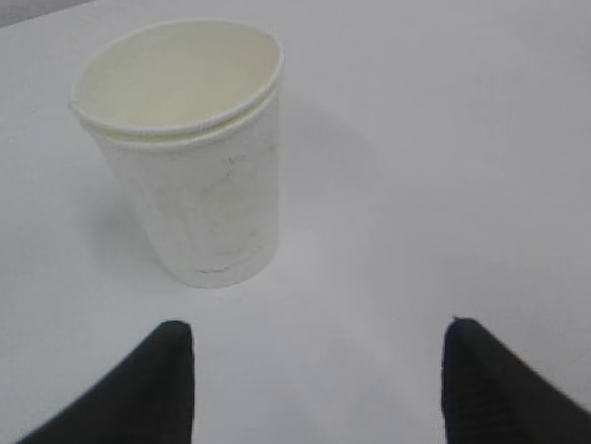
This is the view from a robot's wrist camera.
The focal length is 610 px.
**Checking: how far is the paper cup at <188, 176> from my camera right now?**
0.206 m

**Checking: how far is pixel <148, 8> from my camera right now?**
0.447 m

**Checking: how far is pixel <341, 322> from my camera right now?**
0.240 m

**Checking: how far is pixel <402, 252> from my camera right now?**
0.263 m

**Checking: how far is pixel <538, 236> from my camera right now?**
0.264 m

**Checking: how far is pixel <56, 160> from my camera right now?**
0.327 m

